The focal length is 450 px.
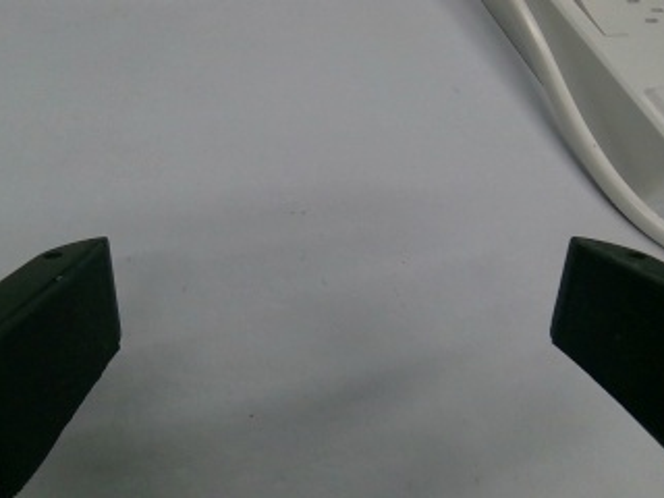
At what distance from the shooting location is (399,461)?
0.11 metres

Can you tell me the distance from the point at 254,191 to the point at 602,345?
3.85 inches

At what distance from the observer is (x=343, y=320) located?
0.413ft

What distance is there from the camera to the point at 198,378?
110 mm

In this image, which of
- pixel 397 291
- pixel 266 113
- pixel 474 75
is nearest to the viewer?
pixel 397 291

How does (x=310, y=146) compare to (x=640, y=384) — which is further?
(x=310, y=146)

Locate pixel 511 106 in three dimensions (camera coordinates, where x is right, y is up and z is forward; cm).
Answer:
(7.3, 5.8, 18.8)

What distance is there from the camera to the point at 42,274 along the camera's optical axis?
0.07 meters

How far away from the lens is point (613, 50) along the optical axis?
179 mm

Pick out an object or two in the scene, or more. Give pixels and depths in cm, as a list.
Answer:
- power strip [662,84]: 17.3 cm

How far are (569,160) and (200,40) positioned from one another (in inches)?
5.85

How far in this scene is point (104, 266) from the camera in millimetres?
80

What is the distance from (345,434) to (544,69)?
160mm

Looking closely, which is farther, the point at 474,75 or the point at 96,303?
the point at 474,75

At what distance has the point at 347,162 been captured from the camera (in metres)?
0.15

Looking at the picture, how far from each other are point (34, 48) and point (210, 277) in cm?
10.3

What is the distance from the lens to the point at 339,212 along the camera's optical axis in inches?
5.60

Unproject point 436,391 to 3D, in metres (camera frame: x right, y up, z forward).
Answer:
(0.028, -0.038, 0.122)
